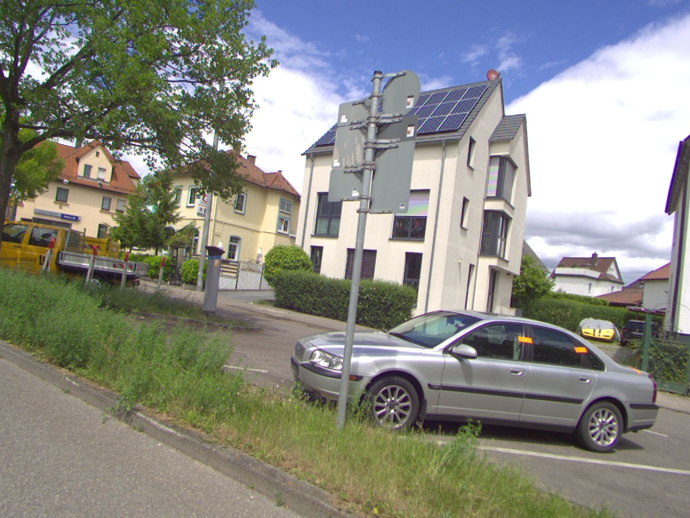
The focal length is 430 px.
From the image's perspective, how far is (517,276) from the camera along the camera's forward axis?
92.8 ft

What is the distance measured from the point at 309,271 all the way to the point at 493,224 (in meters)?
9.60

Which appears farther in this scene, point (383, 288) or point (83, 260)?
point (383, 288)

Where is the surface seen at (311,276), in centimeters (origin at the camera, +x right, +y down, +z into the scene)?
(-148, 73, 1854)

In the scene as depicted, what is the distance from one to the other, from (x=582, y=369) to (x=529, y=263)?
25.7 metres

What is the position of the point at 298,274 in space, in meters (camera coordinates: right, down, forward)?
(-2.09, 0.68, 18.92)

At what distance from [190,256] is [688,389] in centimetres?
2193

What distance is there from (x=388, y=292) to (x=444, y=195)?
531 centimetres

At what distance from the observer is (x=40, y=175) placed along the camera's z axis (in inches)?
1162

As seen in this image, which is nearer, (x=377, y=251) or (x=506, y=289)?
(x=377, y=251)

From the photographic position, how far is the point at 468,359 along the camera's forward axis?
468 cm

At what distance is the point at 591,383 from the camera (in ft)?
17.0

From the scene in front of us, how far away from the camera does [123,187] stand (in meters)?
46.5

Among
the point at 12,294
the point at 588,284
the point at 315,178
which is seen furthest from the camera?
the point at 588,284

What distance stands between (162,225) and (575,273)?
59.6 m

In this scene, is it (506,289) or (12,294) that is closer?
(12,294)

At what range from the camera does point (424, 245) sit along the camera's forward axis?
1904 cm

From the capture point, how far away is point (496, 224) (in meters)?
21.8

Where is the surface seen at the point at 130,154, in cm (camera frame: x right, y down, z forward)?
(-750, -353, 1478)

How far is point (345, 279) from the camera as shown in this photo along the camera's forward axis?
21390mm

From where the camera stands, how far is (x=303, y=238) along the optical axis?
23.0 metres

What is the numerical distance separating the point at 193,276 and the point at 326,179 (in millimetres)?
8662

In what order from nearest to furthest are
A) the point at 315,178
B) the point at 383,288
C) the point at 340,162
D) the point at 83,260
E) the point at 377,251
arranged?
the point at 340,162 < the point at 83,260 < the point at 383,288 < the point at 377,251 < the point at 315,178
